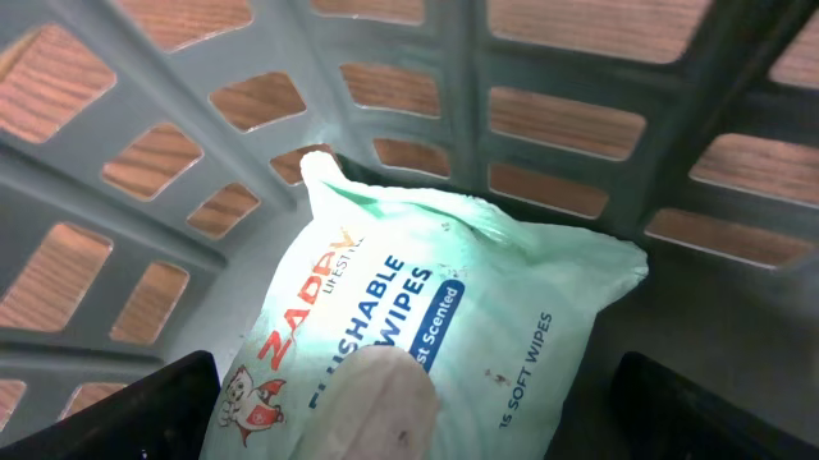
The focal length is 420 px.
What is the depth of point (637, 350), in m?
0.10
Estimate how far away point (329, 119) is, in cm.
10.1
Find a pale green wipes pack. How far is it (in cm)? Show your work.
Pixel: (413, 272)
Opposite edges: (264, 305), (566, 394)
Span in pixels = sqrt((566 - 264)**2 + (394 - 305)**2) = 315 px
Real span ~ 6.3 cm
Depth = focal length * real span / span in pixels = 420 * 6.3 / 315 = 8.4 cm
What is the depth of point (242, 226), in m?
0.12
